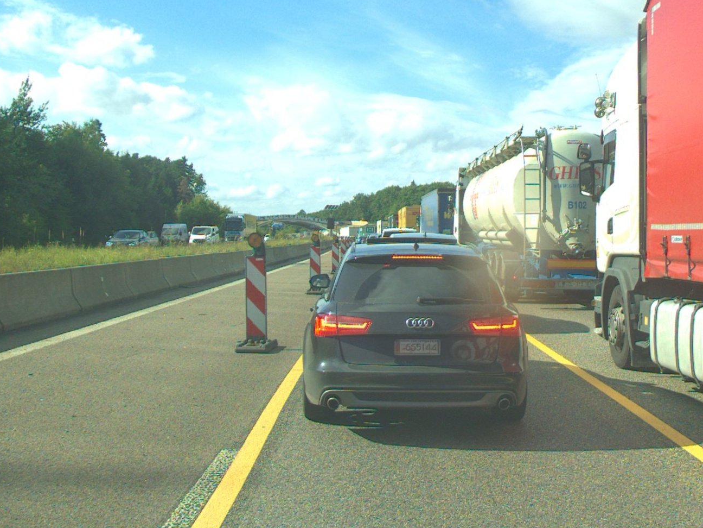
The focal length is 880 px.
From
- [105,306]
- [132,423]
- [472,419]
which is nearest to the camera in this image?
[472,419]

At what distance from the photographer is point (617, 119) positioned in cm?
1066

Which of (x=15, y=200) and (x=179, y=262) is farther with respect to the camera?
(x=15, y=200)

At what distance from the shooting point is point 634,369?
10065 millimetres

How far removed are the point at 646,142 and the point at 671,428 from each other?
3.36 metres

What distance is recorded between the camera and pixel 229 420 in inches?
291

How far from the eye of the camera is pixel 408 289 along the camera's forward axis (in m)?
6.59

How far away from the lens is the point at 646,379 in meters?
9.37

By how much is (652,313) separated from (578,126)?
1054cm

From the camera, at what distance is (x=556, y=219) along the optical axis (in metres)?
18.4

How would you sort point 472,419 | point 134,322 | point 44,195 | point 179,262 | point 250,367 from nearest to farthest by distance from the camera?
1. point 472,419
2. point 250,367
3. point 134,322
4. point 179,262
5. point 44,195

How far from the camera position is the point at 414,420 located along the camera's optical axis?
6.76m

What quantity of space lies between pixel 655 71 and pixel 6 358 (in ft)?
26.9

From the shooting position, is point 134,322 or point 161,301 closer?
point 134,322

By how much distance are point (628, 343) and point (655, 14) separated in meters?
3.57

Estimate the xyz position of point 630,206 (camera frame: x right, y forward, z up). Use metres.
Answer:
(3.19, 9.83, 0.63)

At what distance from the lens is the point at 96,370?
10.0 meters

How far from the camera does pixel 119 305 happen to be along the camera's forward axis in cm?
1916

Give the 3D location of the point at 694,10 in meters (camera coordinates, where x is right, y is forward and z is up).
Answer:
(3.08, 7.63, 2.18)

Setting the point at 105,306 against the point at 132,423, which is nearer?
the point at 132,423

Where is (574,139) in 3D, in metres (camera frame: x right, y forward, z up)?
(4.79, 18.50, 2.55)

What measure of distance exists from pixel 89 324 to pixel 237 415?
8.24 metres

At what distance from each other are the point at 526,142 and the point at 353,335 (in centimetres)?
1359
